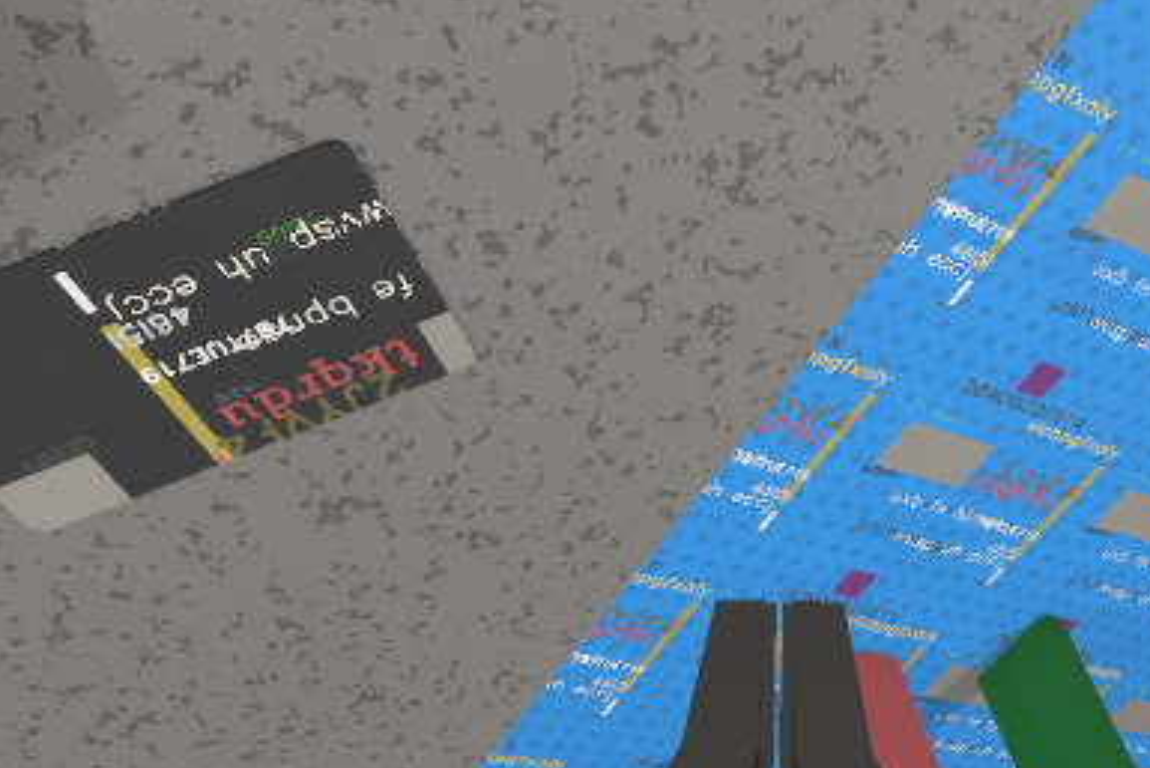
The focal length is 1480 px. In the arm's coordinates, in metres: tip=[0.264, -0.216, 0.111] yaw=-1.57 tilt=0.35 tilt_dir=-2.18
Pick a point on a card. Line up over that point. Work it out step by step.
Card: pixel (207, 336)
Where the gripper would land: (573, 35)
Gap right in the image ~ -0.066 m
Gap up in the image ~ -0.047 m
Image right, in the arm's axes = (cos(yaw), sin(yaw)) = (cos(-1.57), sin(-1.57)) = (0.001, -1.000)
Image up, in the arm's axes = (-sin(yaw), cos(yaw)) = (1.000, 0.001)
Move = gap right * image right + gap up * image up = -0.066 * (0.001, -1.000) + (-0.047) * (1.000, 0.001) = (-0.047, 0.066) m
Goal = tip + move = (0.264, -0.216) + (-0.047, 0.066) = (0.217, -0.150) m
Length of the move = sqrt((-0.047)**2 + 0.066**2) = 0.081 m
Lined up already (within 0.02 m)? 0.081 >= 0.02, so no
